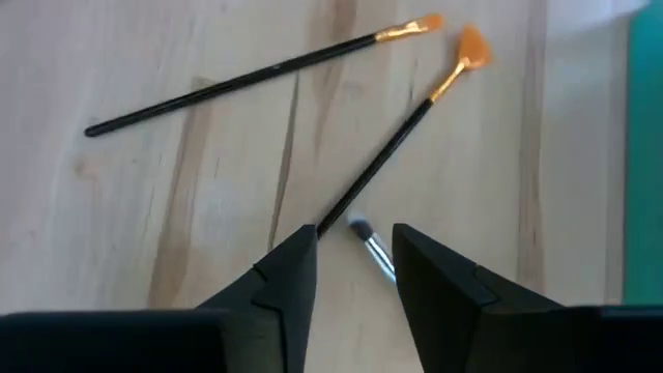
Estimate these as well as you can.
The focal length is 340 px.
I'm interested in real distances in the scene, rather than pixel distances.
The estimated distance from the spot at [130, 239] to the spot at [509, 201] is 17 cm.
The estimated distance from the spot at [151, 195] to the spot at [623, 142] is 25 cm.
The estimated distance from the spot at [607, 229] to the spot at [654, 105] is 7 cm.
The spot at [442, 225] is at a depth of 16 cm.
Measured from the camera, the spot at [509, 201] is 17 cm away.
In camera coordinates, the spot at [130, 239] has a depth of 13 cm.
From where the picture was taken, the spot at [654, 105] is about 18 cm away.
